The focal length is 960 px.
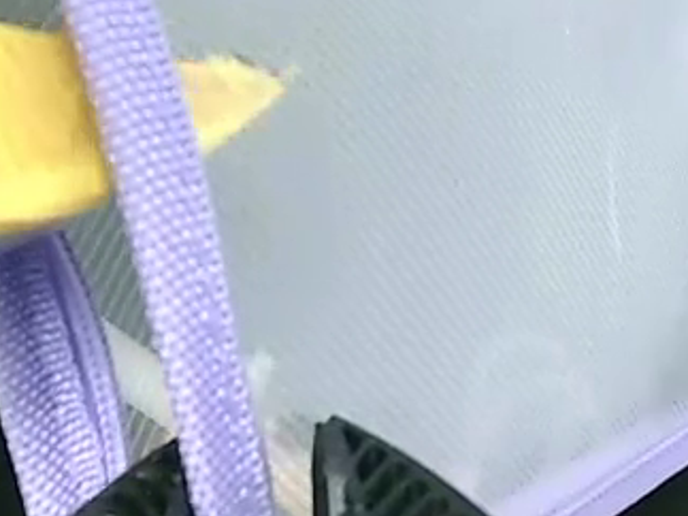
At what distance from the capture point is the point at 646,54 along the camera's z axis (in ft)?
0.835

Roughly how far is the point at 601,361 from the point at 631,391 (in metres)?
0.012

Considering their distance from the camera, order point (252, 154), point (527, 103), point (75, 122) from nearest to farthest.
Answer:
point (75, 122), point (252, 154), point (527, 103)

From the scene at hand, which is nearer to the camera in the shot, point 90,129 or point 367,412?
point 90,129

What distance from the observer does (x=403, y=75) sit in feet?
0.687

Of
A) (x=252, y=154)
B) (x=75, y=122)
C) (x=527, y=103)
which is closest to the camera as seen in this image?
(x=75, y=122)

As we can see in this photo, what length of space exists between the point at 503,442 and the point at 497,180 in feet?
0.200

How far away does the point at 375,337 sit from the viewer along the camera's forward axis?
0.198m

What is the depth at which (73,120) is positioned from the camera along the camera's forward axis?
0.111m

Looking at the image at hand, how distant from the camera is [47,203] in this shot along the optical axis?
108 millimetres

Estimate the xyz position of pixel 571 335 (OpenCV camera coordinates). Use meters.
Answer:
(0.056, 0.019, 0.236)

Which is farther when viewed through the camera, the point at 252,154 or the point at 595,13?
the point at 595,13

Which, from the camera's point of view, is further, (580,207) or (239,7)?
(580,207)

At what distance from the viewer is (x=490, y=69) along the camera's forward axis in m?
0.228

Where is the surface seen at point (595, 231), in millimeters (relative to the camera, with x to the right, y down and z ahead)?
(63, -7, 243)

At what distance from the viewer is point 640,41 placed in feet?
0.833

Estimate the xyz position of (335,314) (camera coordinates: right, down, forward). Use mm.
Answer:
(-2, 11, 191)

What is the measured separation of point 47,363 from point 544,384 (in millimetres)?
127

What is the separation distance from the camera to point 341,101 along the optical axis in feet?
0.650

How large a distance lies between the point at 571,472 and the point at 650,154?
0.281 ft

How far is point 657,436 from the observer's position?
242mm

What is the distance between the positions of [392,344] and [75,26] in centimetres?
10.9
